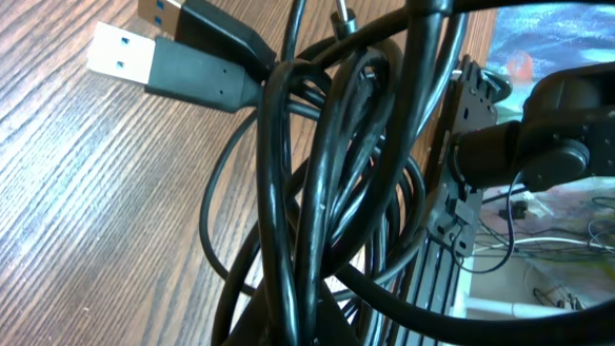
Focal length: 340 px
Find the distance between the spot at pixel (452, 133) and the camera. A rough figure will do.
38 cm
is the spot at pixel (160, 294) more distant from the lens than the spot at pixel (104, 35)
yes
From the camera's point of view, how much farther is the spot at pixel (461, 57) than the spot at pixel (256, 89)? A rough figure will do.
36 cm
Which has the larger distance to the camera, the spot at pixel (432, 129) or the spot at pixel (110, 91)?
the spot at pixel (432, 129)
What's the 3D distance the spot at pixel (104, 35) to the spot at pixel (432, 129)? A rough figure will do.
38 cm
